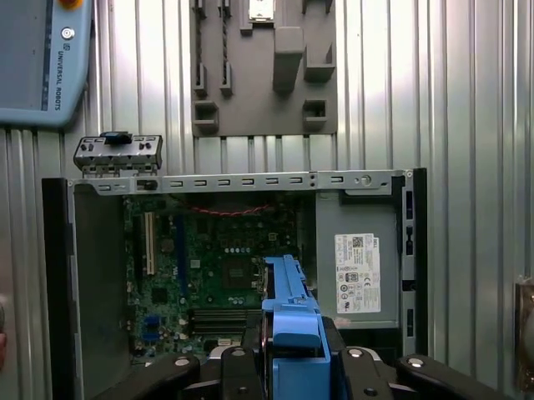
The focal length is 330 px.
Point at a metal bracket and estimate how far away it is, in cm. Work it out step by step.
Position in the image: (110, 153)
Edge pixels: (74, 154), (160, 154)
Apparent span = 160 - 74 = 86 px
Actual span ≈ 9.1 cm
Distance = focal length × actual span / apparent span = 330 × 9.1 / 86 = 34.9 cm
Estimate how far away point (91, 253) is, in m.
0.349
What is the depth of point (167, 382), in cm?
9.3
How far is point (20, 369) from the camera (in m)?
0.492
